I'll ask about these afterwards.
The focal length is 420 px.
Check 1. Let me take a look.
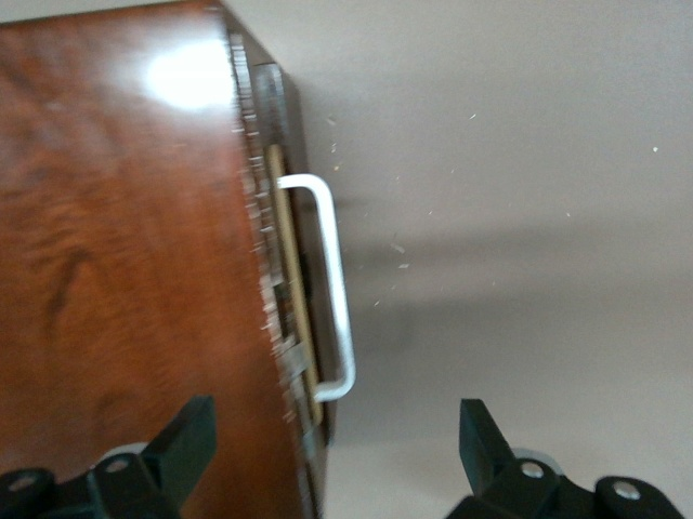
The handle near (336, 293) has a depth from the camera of 0.29 m.
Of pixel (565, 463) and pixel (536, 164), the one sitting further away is pixel (565, 463).
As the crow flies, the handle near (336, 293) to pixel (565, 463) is 0.42 m.
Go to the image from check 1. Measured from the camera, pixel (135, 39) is 0.20 m away.
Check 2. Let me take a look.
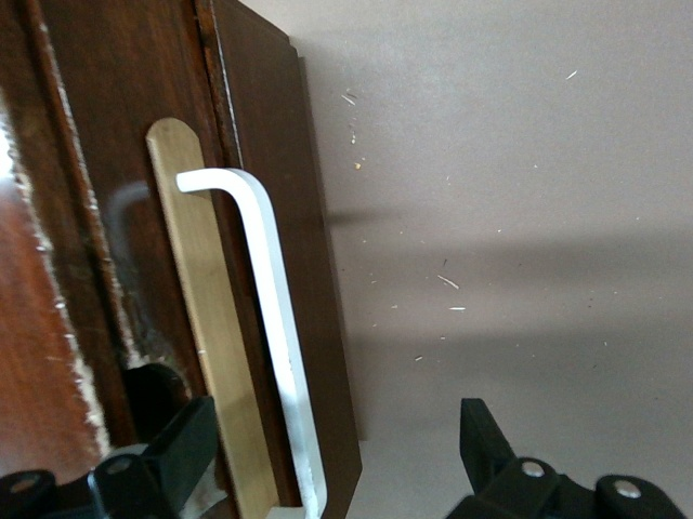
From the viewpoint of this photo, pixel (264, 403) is 0.19 m away.
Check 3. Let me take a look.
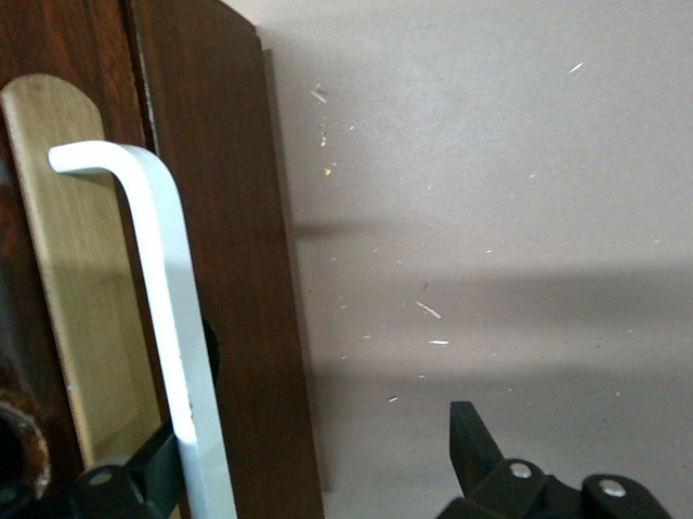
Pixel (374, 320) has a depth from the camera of 0.26 m.
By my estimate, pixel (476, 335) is 0.25 m from the camera.
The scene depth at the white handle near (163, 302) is 0.12 m.
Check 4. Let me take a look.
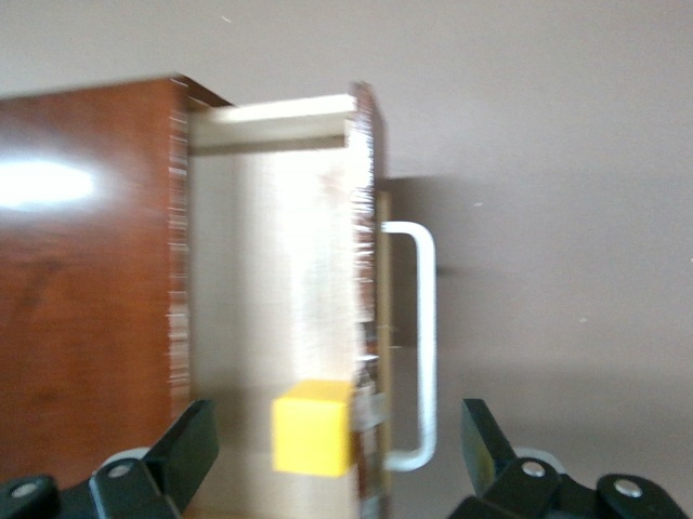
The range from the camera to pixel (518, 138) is 0.39 m.
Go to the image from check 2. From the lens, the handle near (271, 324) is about 0.17 m away.
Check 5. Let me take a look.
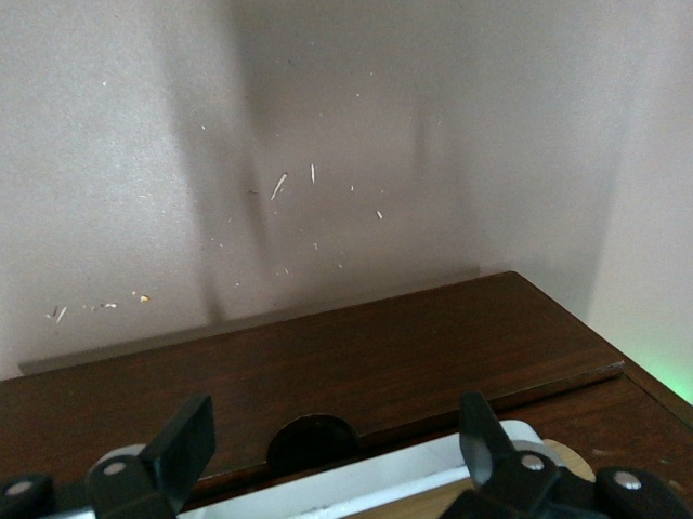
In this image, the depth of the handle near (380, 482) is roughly 0.13 m.
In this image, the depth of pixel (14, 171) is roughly 0.20 m.
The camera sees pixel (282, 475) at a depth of 0.17 m.
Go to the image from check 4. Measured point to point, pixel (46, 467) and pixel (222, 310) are 0.16 m apart.
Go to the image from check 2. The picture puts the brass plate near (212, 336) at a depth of 0.17 m.
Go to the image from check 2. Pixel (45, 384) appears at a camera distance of 0.13 m.
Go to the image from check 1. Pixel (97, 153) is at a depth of 0.22 m.
